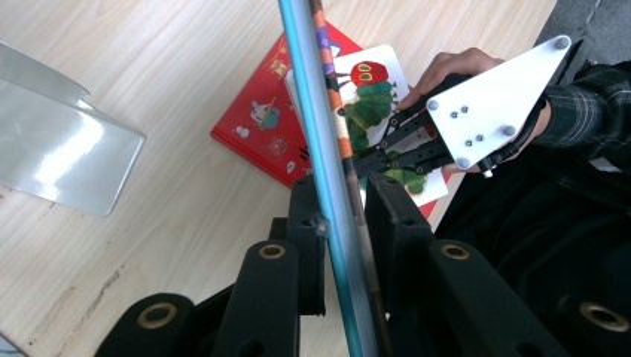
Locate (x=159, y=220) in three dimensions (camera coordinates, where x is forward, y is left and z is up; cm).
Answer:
(31.0, 15.0, -4.1)

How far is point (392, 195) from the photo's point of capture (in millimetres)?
93

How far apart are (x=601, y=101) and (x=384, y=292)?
14.24 inches

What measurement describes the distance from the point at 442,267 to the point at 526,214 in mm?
467

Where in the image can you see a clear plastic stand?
(67, 156)

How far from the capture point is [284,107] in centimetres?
33.6

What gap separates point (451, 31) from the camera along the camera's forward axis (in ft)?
1.320

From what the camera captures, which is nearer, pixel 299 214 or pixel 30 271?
pixel 299 214

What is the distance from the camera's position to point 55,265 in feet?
0.939

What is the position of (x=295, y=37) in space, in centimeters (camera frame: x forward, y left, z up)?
(8.0, 0.5, 3.5)

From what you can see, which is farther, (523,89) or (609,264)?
(609,264)

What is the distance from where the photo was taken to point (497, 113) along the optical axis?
204mm

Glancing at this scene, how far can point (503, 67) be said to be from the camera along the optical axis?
0.632 feet

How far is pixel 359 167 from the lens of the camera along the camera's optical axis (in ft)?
1.006

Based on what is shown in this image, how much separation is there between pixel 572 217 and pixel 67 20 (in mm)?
625

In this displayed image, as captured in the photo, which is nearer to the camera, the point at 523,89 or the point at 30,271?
the point at 523,89

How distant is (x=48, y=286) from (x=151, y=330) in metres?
0.320

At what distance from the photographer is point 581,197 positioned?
44.6 centimetres
